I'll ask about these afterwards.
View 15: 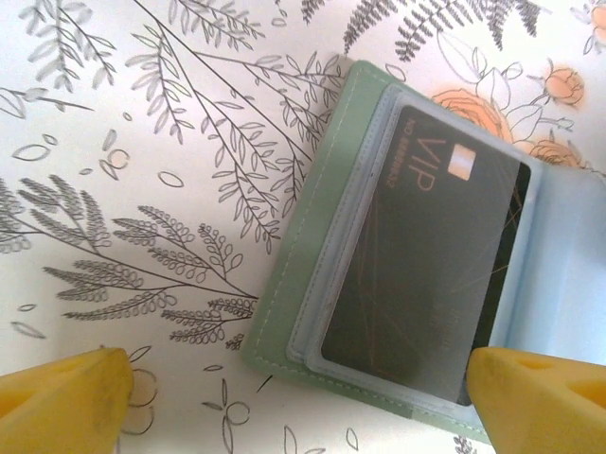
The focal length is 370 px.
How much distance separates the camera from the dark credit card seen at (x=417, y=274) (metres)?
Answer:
0.116
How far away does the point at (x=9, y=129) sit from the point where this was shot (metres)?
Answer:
0.107
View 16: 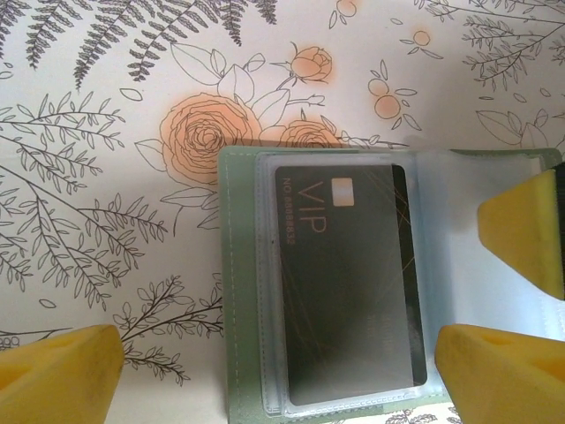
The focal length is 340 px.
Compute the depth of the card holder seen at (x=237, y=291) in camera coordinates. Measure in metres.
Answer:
0.123
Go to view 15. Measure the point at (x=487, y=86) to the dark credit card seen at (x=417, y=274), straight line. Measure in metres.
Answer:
0.085
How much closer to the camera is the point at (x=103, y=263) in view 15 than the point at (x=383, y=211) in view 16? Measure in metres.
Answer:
0.029
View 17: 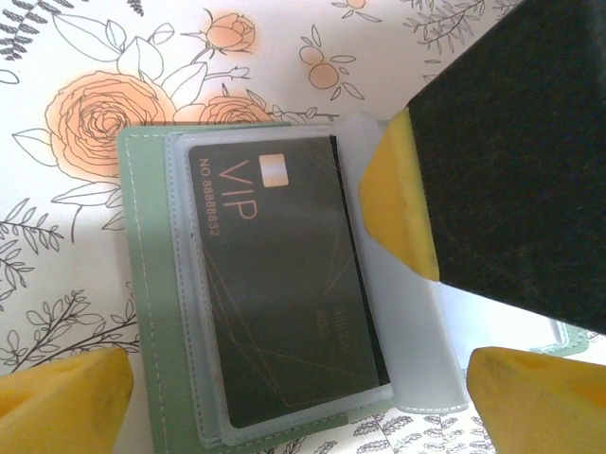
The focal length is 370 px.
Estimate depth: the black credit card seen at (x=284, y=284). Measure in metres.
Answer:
0.115
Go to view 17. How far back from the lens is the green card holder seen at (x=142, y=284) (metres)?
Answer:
0.109
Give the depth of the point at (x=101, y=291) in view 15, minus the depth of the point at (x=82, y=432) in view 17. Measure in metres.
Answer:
0.029
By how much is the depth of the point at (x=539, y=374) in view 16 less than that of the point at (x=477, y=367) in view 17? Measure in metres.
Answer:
0.025
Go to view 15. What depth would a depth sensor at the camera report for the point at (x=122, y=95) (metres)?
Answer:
0.115
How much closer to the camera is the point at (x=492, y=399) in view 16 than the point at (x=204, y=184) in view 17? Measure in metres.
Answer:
0.039
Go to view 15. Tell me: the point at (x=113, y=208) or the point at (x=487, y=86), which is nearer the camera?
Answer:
point at (x=113, y=208)
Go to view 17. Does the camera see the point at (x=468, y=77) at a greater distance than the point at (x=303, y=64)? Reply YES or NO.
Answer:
NO
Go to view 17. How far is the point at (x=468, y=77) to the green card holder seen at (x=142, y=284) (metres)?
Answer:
0.099
